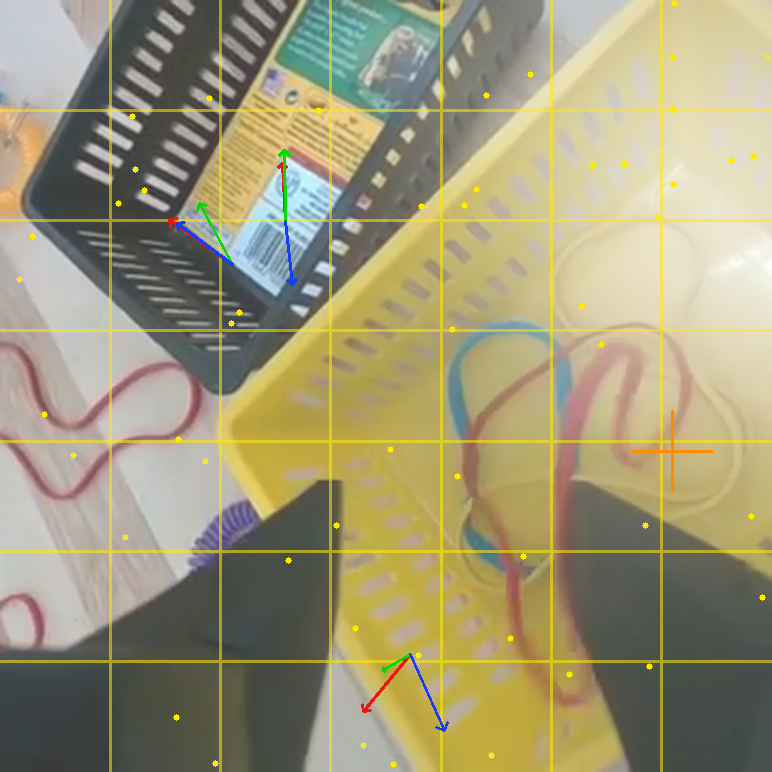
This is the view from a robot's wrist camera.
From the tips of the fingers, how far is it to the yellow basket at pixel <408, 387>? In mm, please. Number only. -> 103
